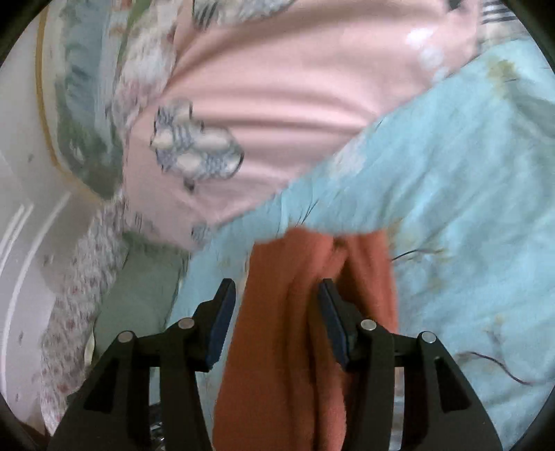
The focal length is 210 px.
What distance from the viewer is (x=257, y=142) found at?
320 mm

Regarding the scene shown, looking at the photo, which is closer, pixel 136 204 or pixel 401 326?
pixel 401 326

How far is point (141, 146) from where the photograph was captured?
389 millimetres

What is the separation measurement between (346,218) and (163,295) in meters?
0.72

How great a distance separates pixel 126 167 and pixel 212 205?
32.9 centimetres

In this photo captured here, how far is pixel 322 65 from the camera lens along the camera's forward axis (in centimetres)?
20.7

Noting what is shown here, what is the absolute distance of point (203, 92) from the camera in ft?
0.91

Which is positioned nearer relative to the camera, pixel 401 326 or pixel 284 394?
pixel 284 394

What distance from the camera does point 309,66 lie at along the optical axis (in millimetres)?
214

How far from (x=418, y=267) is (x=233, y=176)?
34.6cm

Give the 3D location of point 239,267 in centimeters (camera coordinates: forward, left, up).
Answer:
(40.2, 6.8, -7.4)

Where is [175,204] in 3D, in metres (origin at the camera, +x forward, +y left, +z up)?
(0.517, 0.263, 0.064)

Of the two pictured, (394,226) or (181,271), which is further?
(181,271)

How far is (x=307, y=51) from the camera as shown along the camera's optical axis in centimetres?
19.9

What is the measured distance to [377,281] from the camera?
11.9 cm

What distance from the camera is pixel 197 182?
0.42 meters

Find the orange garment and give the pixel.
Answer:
[294,330]

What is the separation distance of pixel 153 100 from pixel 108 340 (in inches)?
31.18
